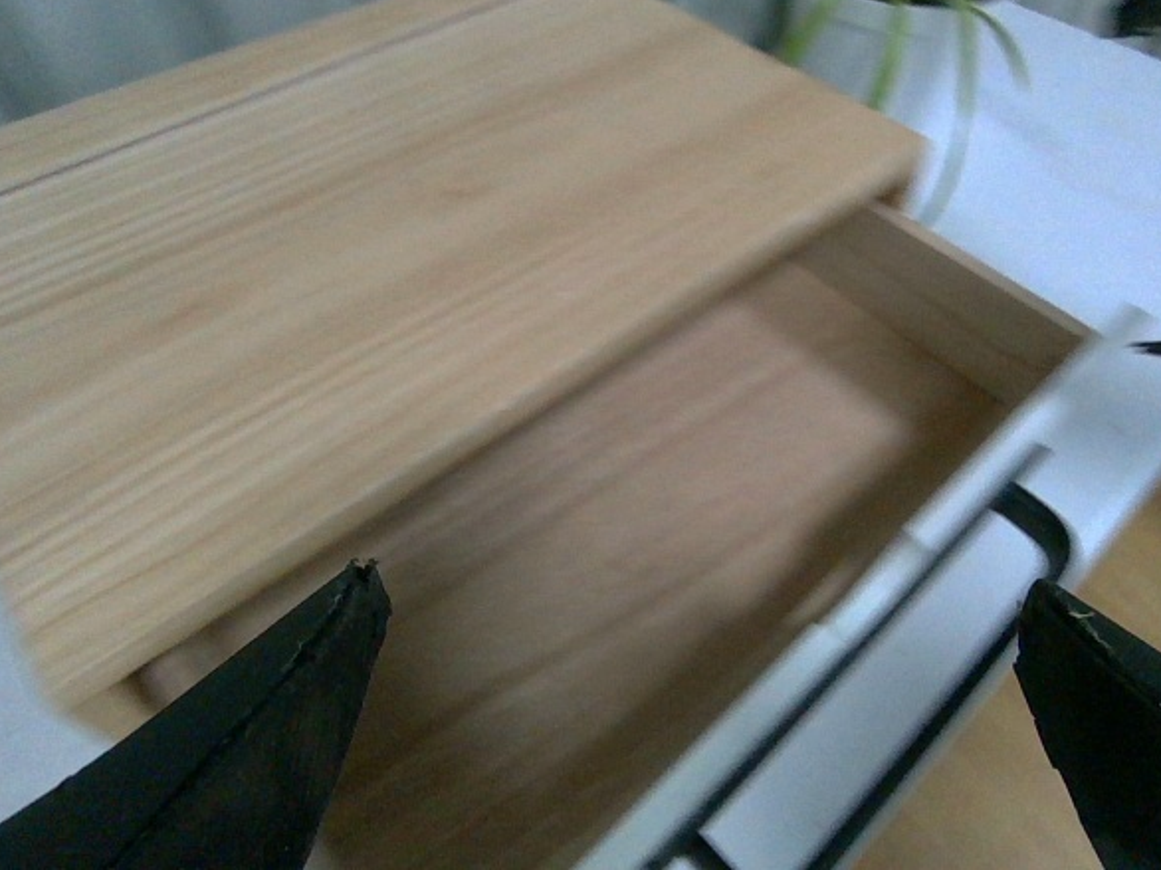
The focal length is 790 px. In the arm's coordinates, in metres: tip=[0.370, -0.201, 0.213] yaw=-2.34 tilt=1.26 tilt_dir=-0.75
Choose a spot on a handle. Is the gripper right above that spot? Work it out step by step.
Handle: pixel (1043, 516)
Spot straight below the gripper: (664, 805)
Error right in the image ≈ 0.140 m
Error up in the image ≈ 0.109 m
Image right, in the arm's axes = (cos(yaw), sin(yaw)) = (cos(-2.34), sin(-2.34)) = (-0.696, -0.718)
Image up, in the arm's axes = (-sin(yaw), cos(yaw)) = (0.718, -0.696)
Move = error right * image right + error up * image up = 0.140 * (-0.696, -0.718) + 0.109 * (0.718, -0.696) = (-0.019, -0.176) m
New position = tip + move = (0.370, -0.201) + (-0.019, -0.176) = (0.351, -0.377) m
Length of the move = sqrt((-0.019)^2 + (-0.176)^2) = 0.177 m
Lined up (within 0.02 m)? 0.177 >= 0.02, so no
